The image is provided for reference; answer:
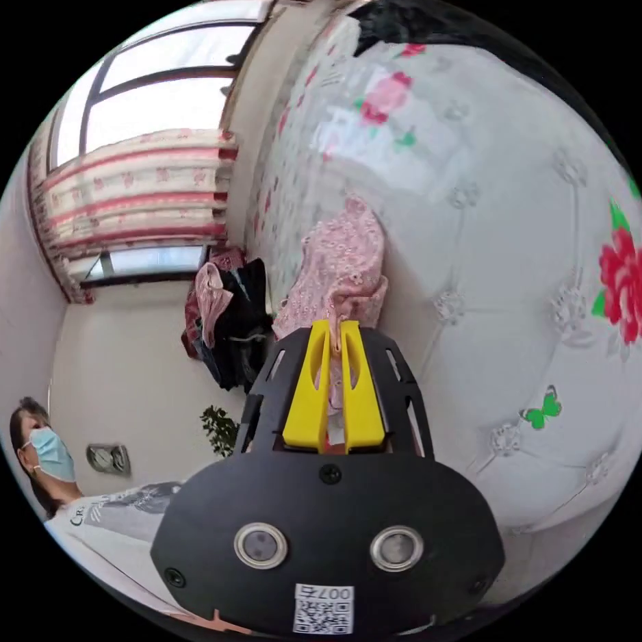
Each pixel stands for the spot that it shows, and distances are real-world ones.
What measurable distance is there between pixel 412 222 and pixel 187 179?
1784 millimetres

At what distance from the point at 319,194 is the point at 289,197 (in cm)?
27.1

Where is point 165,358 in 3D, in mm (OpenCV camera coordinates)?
(-1555, 366, 1525)

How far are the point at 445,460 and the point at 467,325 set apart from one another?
0.490 ft

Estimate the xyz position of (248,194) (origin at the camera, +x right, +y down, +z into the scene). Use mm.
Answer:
(-633, -1103, 1396)

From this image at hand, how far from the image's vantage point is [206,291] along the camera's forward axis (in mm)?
651

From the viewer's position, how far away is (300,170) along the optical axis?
0.517m

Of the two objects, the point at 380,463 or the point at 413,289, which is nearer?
the point at 380,463

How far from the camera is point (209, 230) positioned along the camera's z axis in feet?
4.905

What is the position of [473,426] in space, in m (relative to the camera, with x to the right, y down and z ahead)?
(0.146, 0.100, 0.132)

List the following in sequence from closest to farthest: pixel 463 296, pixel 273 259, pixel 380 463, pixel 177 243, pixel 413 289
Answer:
pixel 380 463
pixel 463 296
pixel 413 289
pixel 273 259
pixel 177 243

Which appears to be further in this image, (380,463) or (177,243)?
(177,243)

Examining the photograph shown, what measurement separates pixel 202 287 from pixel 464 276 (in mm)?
795

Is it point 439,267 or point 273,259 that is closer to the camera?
point 439,267

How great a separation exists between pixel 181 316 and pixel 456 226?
2344 mm

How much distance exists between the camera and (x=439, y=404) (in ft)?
0.556

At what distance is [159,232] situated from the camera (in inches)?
51.05

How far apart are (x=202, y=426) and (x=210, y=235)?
1749 mm

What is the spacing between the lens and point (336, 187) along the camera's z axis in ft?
1.108

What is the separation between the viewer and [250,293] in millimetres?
807

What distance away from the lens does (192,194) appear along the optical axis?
3.913 ft

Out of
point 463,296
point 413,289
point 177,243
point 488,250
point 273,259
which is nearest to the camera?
point 488,250

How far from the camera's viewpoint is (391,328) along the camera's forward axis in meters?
0.237
